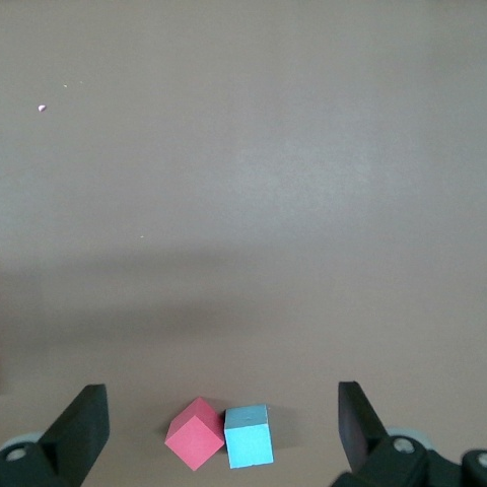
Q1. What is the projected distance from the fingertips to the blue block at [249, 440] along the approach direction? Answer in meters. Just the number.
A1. 0.355

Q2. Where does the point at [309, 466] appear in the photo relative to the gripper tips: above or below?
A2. below

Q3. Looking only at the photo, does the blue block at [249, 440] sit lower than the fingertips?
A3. yes

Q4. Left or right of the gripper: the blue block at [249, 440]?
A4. right

